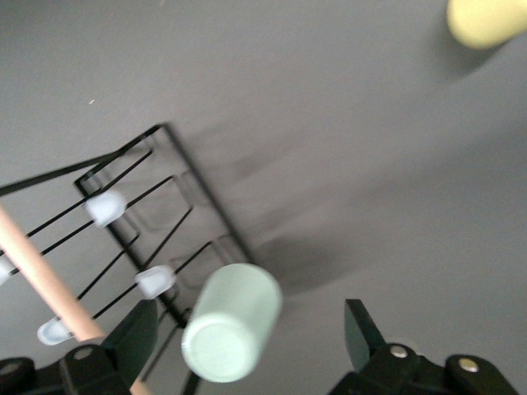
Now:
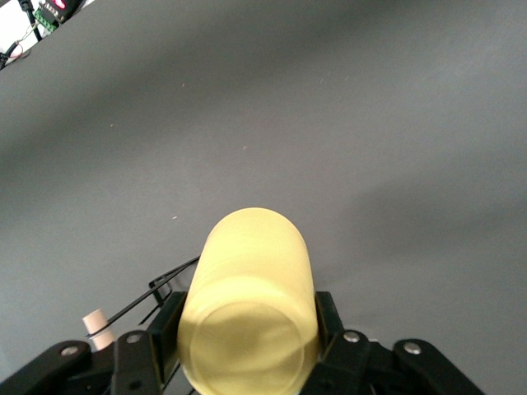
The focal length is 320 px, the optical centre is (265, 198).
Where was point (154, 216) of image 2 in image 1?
[66, 102]
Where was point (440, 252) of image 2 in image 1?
[395, 108]
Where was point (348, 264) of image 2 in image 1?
[296, 134]
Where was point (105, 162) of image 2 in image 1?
out of view
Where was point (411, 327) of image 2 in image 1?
[366, 196]
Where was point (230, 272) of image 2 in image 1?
moved
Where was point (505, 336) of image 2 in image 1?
[458, 193]
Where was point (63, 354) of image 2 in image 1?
on the gripper
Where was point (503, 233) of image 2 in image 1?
[460, 79]
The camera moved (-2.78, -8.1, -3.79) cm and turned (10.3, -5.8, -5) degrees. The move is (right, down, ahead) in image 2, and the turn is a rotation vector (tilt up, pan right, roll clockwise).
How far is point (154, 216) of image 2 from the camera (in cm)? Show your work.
In image 1: (66, 102)
Lens distortion: small
With the camera's turn undone = (66, 102) rotated by (-10.3, 5.8, 5) degrees = (121, 152)
Shift in y = 152 − 216 = -64 px
Pixels from centre = 152 − 198 = -46 px
Depth = (focal length × move down − pixels from centre × move ahead) ÷ shift = (320 × (-8.1) − (-46) × (-3.79)) ÷ (-64) = (-2592 − 174.34) ÷ (-64) = -2766.34 ÷ (-64) = 43.2 cm
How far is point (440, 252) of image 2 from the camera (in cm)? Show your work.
In image 1: (395, 108)
Lens distortion: small
With the camera's turn undone = (395, 108) rotated by (-10.3, 5.8, 5) degrees = (435, 178)
Shift in y = 178 − 252 = -74 px
Pixels from centre = 178 − 198 = -20 px
Depth = (focal length × move down − pixels from centre × move ahead) ÷ shift = (320 × (-8.1) − (-20) × (-3.79)) ÷ (-74) = (-2592 − 75.8) ÷ (-74) = -2667.8 ÷ (-74) = 36.1 cm
